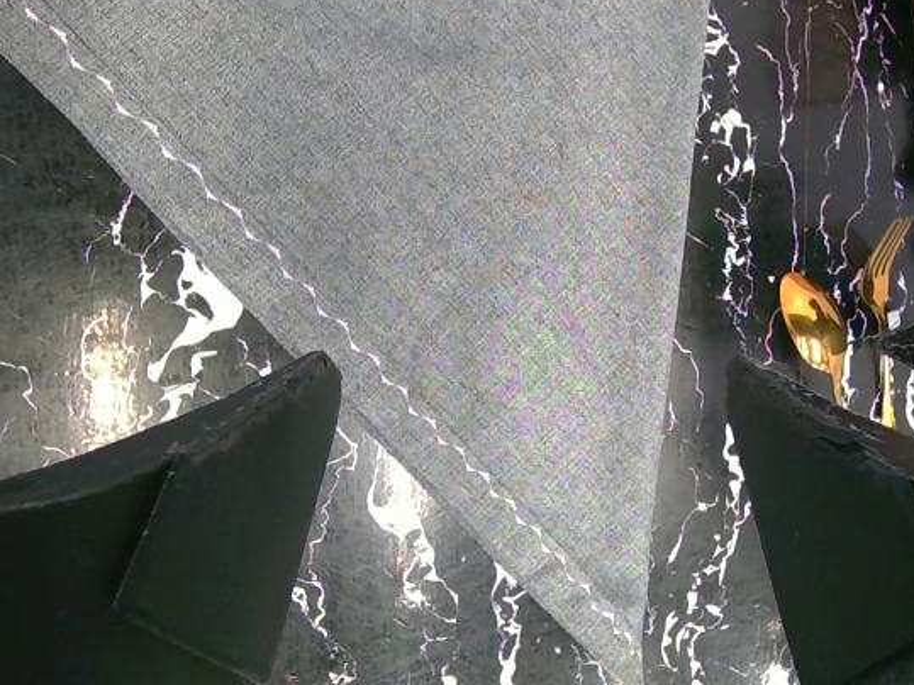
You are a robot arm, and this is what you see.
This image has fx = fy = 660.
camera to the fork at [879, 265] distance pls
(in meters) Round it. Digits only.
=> 0.46
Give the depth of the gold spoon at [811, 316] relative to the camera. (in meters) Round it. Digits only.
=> 0.43
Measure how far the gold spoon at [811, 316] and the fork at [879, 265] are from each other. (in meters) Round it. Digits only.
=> 0.08
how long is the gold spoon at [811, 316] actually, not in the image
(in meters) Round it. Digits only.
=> 0.08
